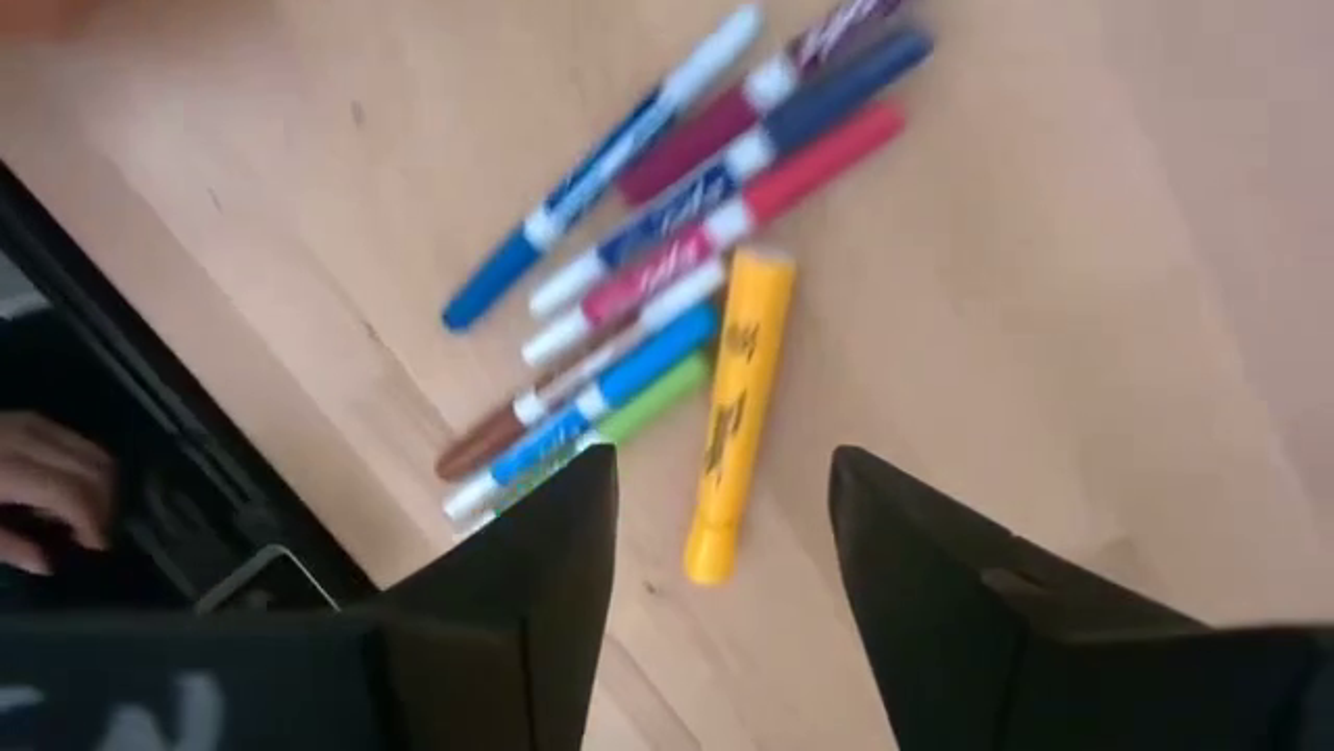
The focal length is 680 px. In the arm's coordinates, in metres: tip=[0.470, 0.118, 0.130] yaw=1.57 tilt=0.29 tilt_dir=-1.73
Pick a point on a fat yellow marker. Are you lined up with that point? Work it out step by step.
Fat yellow marker: at (761, 268)
Spot straight below the gripper: (810, 319)
Offset right in the picture: about -0.014 m
Offset up in the picture: about 0.019 m
Picture right, in the arm's axes = (cos(yaw), sin(yaw)) = (cos(1.57), sin(1.57)) = (0.001, 1.000)
Picture up, in the arm's axes = (-sin(yaw), cos(yaw)) = (-1.000, 0.001)
Move = offset right * picture right + offset up * picture up = -0.014 * (0.001, 1.000) + 0.019 * (-1.000, 0.001) = (-0.019, -0.014) m
New position = tip + move = (0.470, 0.118) + (-0.019, -0.014) = (0.451, 0.104) m
Distance to move = sqrt((-0.019)^2 + (-0.014)^2) = 0.024 m
Lined up (within 0.02 m)? 0.024 >= 0.02, so no
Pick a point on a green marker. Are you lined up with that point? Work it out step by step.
Green marker: at (628, 420)
Spot straight below the gripper: (810, 319)
Offset right in the picture: about -0.061 m
Offset up in the picture: about -0.038 m
Picture right, in the arm's axes = (cos(yaw), sin(yaw)) = (cos(1.57), sin(1.57)) = (0.001, 1.000)
Picture up, in the arm's axes = (-sin(yaw), cos(yaw)) = (-1.000, 0.001)
Move = offset right * picture right + offset up * picture up = -0.061 * (0.001, 1.000) + (-0.038) * (-1.000, 0.001) = (0.038, -0.061) m
New position = tip + move = (0.470, 0.118) + (0.038, -0.061) = (0.508, 0.057) m
Distance to move = sqrt(0.038^2 + (-0.061)^2) = 0.072 m
Lined up (within 0.02 m)? 0.072 >= 0.02, so no
